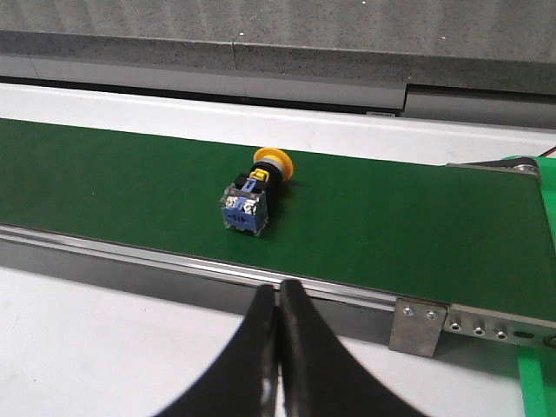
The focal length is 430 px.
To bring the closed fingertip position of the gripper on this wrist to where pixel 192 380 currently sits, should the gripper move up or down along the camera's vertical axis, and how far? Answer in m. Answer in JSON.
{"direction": "down", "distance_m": 0.111}

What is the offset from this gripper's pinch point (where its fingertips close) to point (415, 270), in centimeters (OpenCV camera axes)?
(9.9, 2.1, 19.6)

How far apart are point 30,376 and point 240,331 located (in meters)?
0.344

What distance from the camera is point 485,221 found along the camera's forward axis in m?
0.342

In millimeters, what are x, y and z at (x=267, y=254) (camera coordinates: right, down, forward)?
(-6, 44, 334)

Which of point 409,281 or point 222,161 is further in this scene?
point 222,161

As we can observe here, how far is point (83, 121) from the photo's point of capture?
63.2 cm

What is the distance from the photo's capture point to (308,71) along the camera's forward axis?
0.548 meters

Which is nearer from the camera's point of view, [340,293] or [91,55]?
[340,293]

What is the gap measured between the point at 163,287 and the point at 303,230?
0.141m

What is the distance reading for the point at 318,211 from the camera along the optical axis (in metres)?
0.363

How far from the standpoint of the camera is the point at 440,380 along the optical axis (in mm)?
324

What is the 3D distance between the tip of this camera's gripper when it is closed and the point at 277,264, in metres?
0.211

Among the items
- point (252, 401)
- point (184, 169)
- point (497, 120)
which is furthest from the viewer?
point (497, 120)

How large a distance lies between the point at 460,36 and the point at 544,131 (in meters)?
0.156

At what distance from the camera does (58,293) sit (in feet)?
1.338

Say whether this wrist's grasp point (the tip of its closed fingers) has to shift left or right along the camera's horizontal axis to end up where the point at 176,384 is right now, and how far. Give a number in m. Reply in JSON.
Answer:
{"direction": "left", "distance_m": 0.080}

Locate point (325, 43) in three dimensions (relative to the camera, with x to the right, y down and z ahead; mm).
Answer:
(62, -194, 535)

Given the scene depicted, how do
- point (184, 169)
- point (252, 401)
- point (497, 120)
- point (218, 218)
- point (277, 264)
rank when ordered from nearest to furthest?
point (252, 401), point (277, 264), point (218, 218), point (184, 169), point (497, 120)

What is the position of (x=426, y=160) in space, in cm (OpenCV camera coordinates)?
(17.9, -4.5, 51.0)

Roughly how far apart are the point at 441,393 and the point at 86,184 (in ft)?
1.156

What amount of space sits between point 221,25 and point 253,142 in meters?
0.175

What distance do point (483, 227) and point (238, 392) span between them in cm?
32.0

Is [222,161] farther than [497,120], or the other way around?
[497,120]

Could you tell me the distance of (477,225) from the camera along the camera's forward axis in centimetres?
33.9

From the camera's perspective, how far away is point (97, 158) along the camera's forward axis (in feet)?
1.440

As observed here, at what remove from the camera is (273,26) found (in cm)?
58.3
